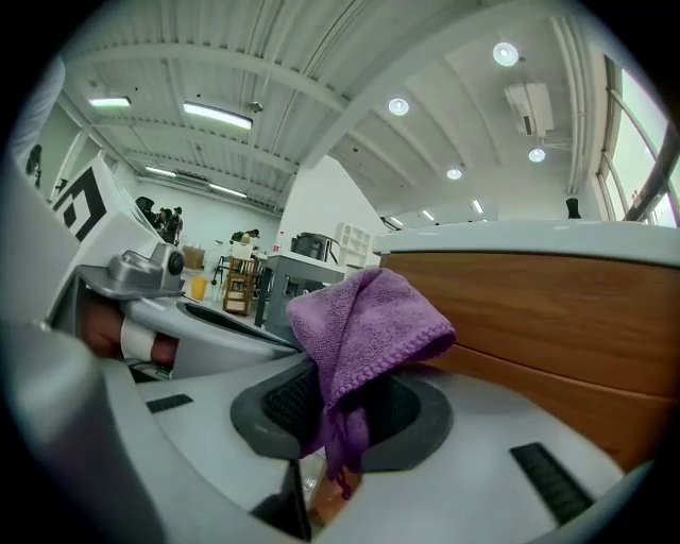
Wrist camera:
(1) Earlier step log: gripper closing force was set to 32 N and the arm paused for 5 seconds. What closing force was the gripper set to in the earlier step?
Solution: The gripper's closing force was set to 32 N.
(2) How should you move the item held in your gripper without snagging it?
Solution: Keep a steady grip and lift it clear of nearby edges before moving, so its loose, hanging parts don't catch.
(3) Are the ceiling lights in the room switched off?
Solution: No, the ceiling lights are on.
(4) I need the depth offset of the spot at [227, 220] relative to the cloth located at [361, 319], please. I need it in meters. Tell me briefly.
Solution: Approximately 4.36 metres.
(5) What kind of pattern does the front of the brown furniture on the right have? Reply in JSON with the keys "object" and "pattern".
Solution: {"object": "brown furniture front", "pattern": "wood grain"}
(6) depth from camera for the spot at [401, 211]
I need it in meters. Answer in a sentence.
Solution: I'd say 6.24 metres.
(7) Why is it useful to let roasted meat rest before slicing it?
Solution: Resting helps the meat hold on to its juices, so less runs out when it is sliced.
